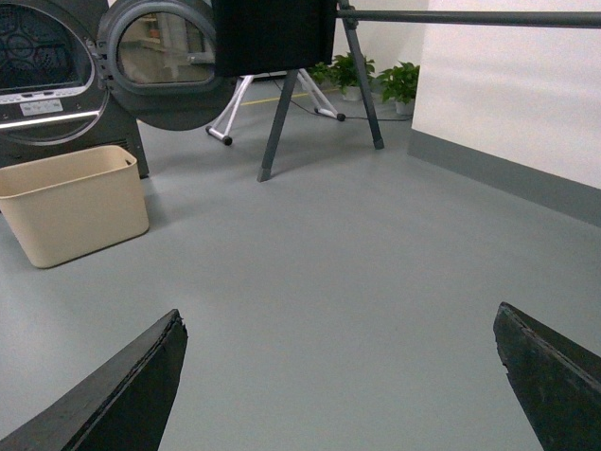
In this image, the depth of the spot at column 511, row 366 is roughly 9 centimeters.
Measured in 3D, the distance from the spot at column 104, row 109 to the spot at column 511, row 366 is 152 centimeters.
The spot at column 32, row 203 appears at a camera distance of 96 centimeters.
In camera coordinates, the spot at column 155, row 369 has a depth of 8 centimeters.
